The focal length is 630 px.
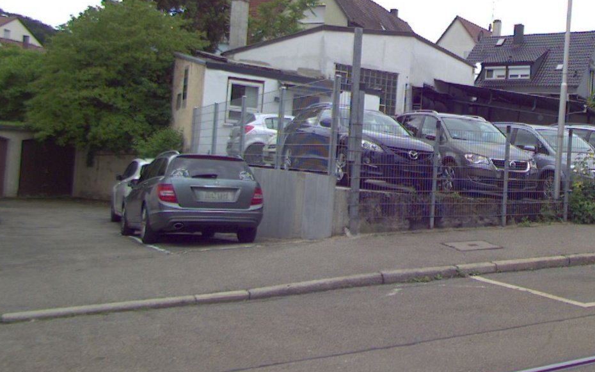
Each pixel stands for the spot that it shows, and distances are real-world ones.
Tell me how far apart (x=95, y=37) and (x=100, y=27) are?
4.74 feet

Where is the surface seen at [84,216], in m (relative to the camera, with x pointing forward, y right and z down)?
(17.38, -5.30, 0.71)

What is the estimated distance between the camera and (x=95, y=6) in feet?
80.0

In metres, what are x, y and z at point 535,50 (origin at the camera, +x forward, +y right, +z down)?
(41.49, 16.54, -9.07)

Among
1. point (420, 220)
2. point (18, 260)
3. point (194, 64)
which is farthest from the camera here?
point (194, 64)

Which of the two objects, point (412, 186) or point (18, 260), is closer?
point (18, 260)

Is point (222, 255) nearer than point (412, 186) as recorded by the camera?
Yes

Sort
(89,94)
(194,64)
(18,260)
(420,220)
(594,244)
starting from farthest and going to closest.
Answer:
(89,94)
(194,64)
(420,220)
(594,244)
(18,260)

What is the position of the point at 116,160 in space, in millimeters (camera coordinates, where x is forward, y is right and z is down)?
(25415, -6688, -976)

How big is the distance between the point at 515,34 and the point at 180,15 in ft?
92.7

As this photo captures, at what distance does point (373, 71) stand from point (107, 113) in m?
9.64

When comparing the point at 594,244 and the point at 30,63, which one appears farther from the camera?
the point at 30,63

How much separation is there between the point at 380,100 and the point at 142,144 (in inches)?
346

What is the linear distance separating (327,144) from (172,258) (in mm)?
2901

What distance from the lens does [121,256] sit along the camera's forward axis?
8427mm

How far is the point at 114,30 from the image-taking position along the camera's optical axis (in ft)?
78.9

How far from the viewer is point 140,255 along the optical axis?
8477mm

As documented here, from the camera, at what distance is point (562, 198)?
11.4 meters

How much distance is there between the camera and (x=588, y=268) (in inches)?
313

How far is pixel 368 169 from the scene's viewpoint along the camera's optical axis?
33.1 ft

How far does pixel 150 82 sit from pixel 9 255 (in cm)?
1574

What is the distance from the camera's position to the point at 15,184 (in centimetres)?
2511

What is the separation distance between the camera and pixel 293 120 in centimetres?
1109
